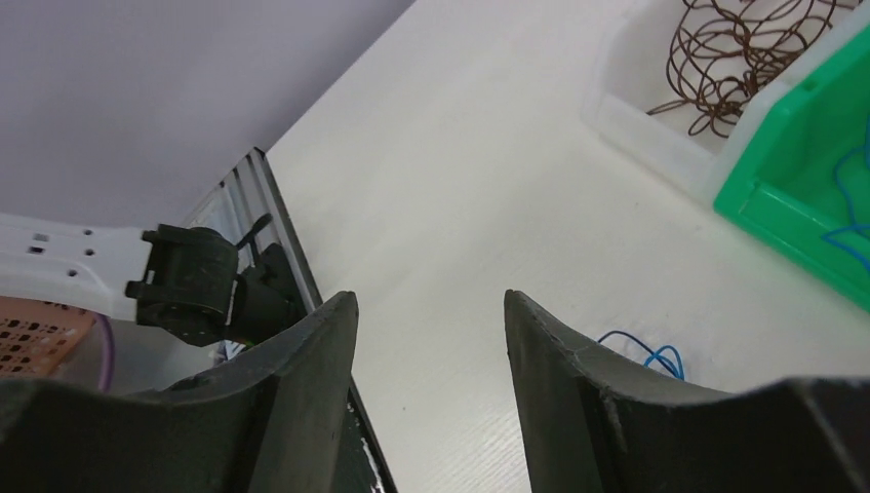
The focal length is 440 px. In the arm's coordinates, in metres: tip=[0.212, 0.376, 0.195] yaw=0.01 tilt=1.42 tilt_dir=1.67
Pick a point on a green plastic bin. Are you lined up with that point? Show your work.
Green plastic bin: at (781, 199)
Spot straight below the gripper: (575, 392)
Offset right in the image ~ 0.134 m
Offset up in the image ~ 0.077 m
Image right, in the arm's axes = (cos(yaw), sin(yaw)) = (cos(0.01), sin(0.01)) = (1.000, 0.010)
Image up, in the arm's axes = (-sin(yaw), cos(yaw)) = (-0.010, 1.000)
Move = offset right * image right + offset up * image up = 0.134 * (1.000, 0.010) + 0.077 * (-0.010, 1.000) = (0.133, 0.078) m
New position = tip + move = (0.212, 0.376) + (0.133, 0.078) = (0.345, 0.454) m
Distance to move = sqrt(0.133**2 + 0.078**2) = 0.154 m
Lined up (within 0.02 m)? 0.154 >= 0.02, so no
